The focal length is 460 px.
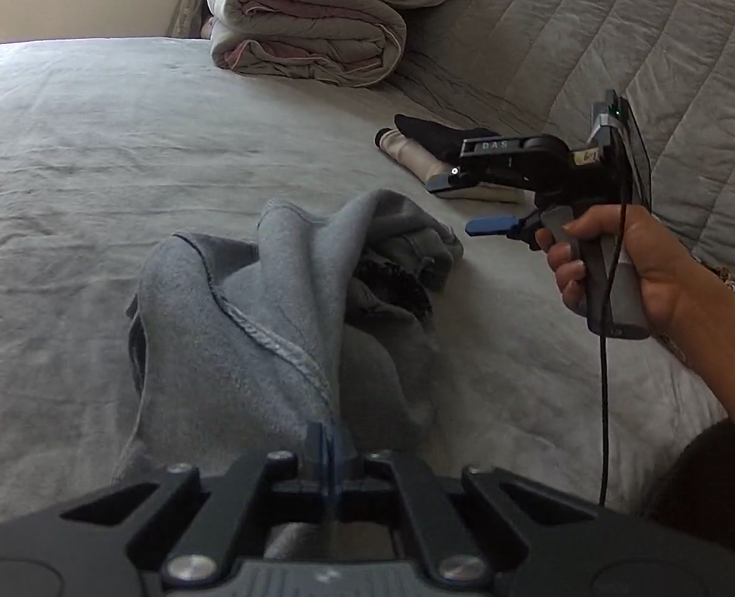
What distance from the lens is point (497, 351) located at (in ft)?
1.27

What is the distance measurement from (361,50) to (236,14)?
1.099 ft

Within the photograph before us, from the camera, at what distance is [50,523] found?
0.186 feet

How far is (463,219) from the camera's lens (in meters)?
0.60

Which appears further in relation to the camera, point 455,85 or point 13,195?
point 455,85

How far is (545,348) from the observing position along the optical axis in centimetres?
41.2

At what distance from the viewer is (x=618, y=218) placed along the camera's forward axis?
0.891 feet

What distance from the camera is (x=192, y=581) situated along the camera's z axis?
5.2 cm

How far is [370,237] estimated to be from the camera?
388 mm

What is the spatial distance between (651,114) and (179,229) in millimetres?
813

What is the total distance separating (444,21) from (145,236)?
1.10 metres

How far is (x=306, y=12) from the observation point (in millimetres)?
969

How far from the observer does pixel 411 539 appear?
70 mm

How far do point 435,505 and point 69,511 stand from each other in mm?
67

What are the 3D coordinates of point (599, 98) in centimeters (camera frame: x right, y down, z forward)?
(46.7, -39.9, 77.7)

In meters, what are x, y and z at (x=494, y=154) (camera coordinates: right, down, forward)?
(0.094, -0.105, 0.318)

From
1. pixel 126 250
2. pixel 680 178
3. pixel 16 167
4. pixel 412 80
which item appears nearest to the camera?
pixel 126 250

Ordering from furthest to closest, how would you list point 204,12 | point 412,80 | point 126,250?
point 204,12 > point 412,80 > point 126,250

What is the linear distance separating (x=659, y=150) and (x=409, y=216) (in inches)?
23.31

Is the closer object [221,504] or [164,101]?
[221,504]

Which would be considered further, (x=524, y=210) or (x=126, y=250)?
(x=524, y=210)

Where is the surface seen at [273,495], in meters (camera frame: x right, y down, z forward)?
(-0.020, 0.042, 0.092)

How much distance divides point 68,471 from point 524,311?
416mm
